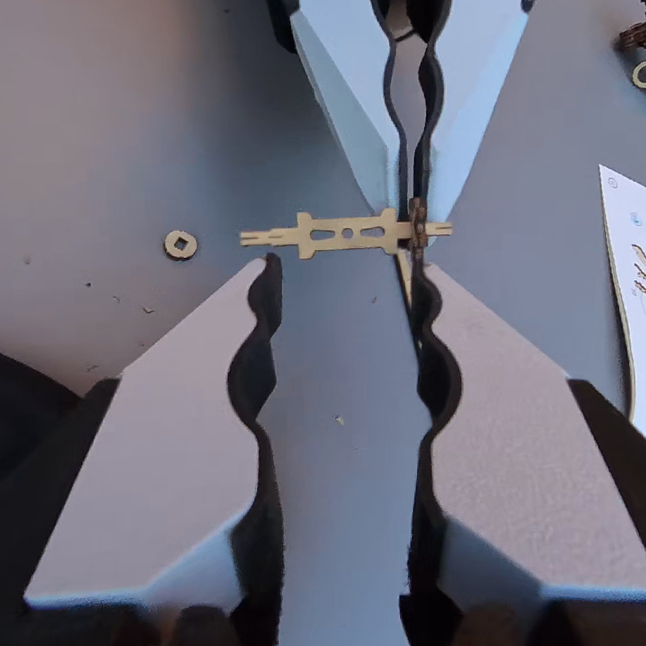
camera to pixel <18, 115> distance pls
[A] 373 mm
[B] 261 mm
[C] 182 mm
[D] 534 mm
[C]

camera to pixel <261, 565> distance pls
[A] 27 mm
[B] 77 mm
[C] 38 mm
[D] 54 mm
[B]

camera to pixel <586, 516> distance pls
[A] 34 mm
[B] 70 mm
[B]

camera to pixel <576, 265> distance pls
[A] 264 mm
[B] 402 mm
[A]

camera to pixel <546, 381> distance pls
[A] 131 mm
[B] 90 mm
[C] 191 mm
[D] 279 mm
[B]

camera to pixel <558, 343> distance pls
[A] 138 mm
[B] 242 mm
[B]

